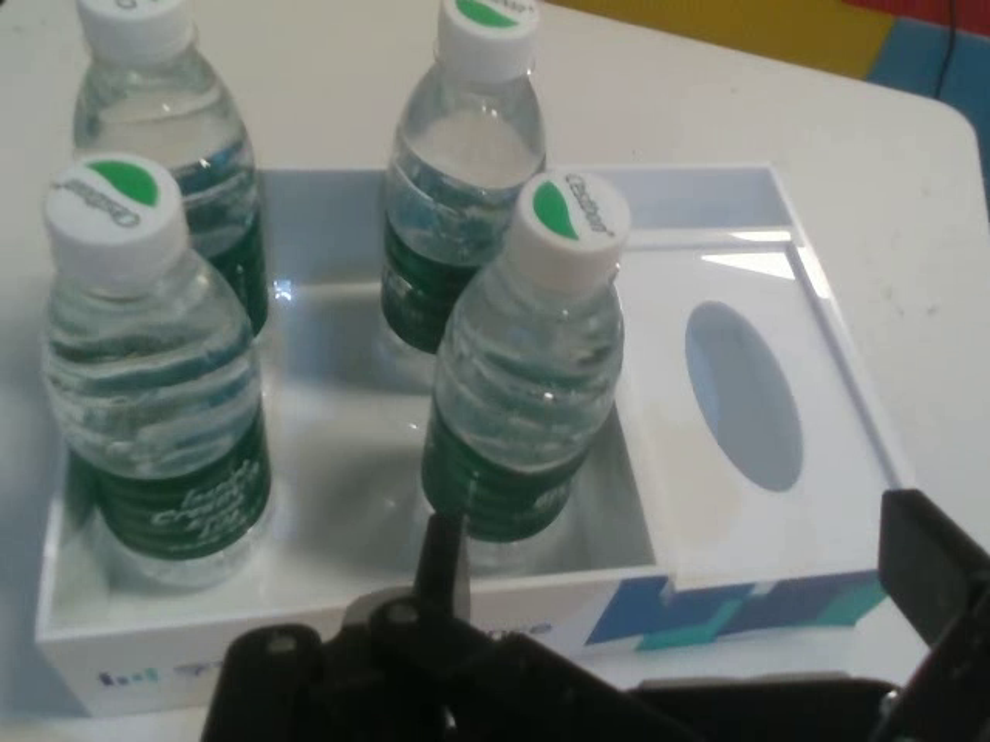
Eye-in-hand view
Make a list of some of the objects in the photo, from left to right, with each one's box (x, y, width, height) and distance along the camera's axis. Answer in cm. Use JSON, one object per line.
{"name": "white storage box", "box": [37, 167, 873, 547], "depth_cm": 35.6}
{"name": "clear plastic water bottle", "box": [43, 153, 228, 433], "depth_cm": 25.7}
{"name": "clear plastic water bottle", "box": [74, 0, 194, 334], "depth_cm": 29.3}
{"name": "clear plastic water bottle", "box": [382, 0, 162, 354], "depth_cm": 31.8}
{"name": "clear plastic water bottle", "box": [421, 172, 209, 374], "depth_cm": 27.6}

